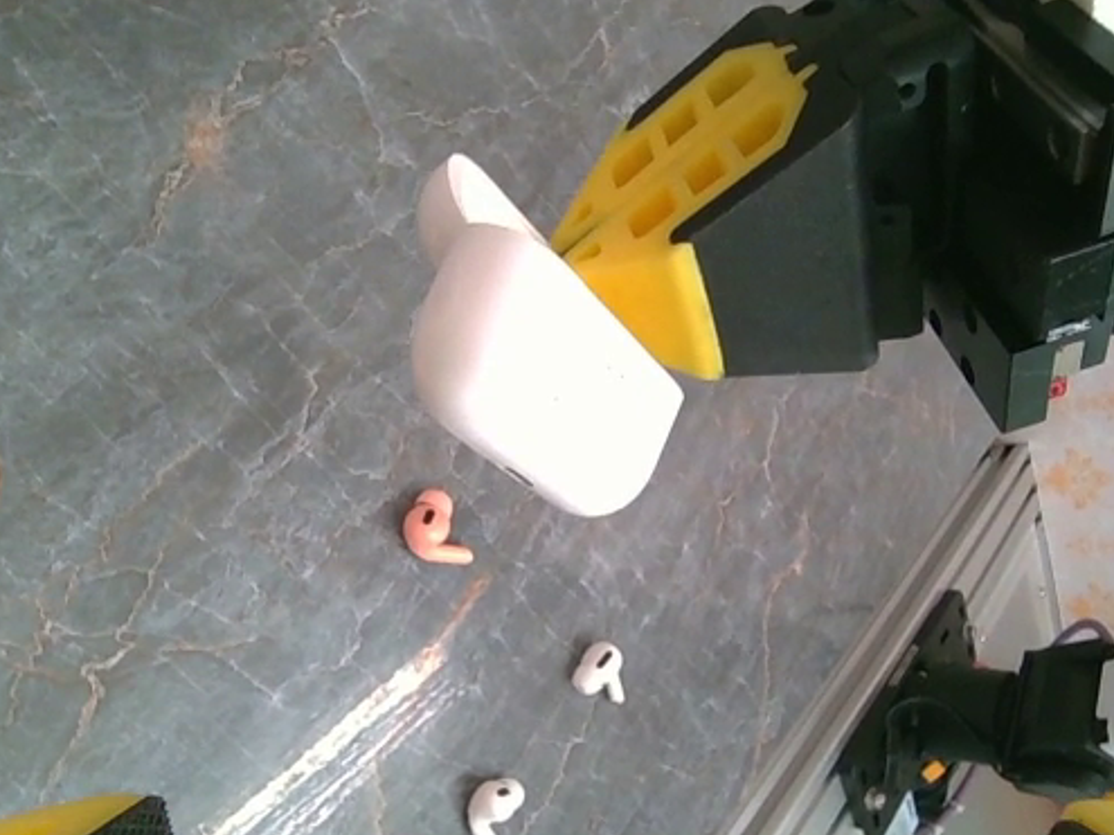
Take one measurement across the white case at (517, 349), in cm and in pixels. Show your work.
Physical size ≈ 3.3 cm
Edge pixels: (437, 422), (587, 286)
Size in pixels = sqrt((587 - 437)^2 + (422 - 286)^2) = 202 px
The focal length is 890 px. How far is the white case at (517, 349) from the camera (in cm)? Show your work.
Depth = focal length * physical size / size in pixels = 890 * 3.3 / 202 = 14.5 cm
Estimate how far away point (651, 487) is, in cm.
40.2
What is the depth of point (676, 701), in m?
0.42
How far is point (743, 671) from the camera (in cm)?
45.7
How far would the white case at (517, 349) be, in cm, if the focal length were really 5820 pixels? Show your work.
Depth = focal length * physical size / size in pixels = 5820 * 3.3 / 202 = 95.1 cm
